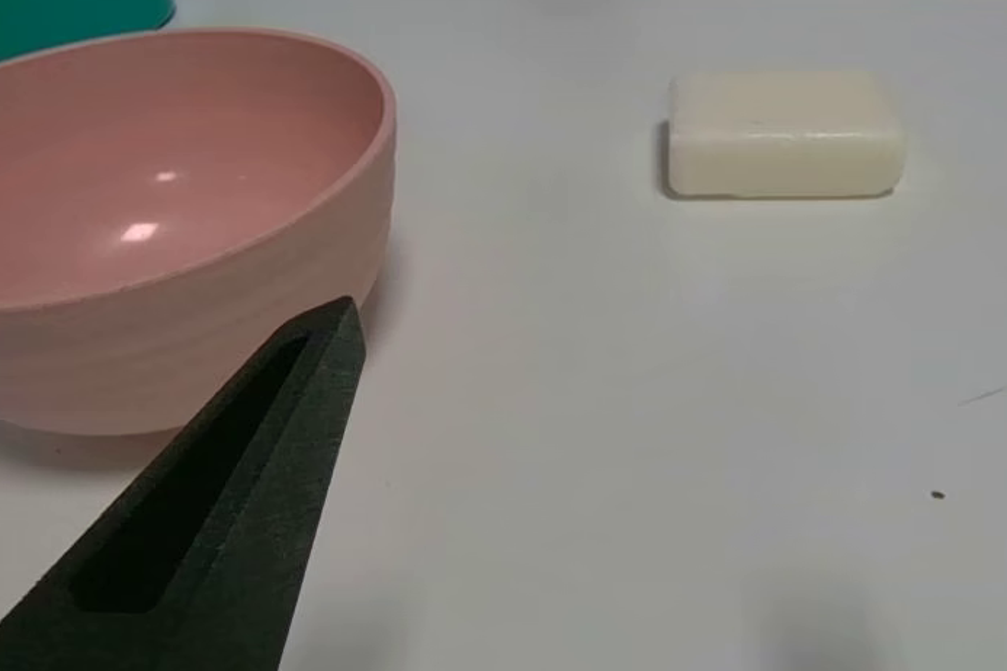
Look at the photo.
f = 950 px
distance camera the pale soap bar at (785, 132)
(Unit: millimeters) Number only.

340

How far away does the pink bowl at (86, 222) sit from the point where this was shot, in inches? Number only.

12.0

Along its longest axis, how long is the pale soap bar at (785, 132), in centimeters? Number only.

8.6

